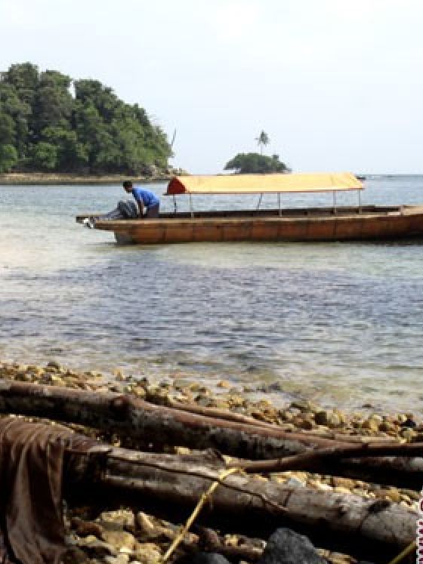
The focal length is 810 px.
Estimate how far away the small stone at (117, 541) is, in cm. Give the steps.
Edge pixels: (103, 539), (136, 540)
Real size ≈ 17.6 cm
Size in pixels = sqrt((136 - 103)^2 + (540 - 539)^2) = 33 px
Depth = focal length * real size / size in pixels = 810 * 17.6 / 33 = 432.0 cm
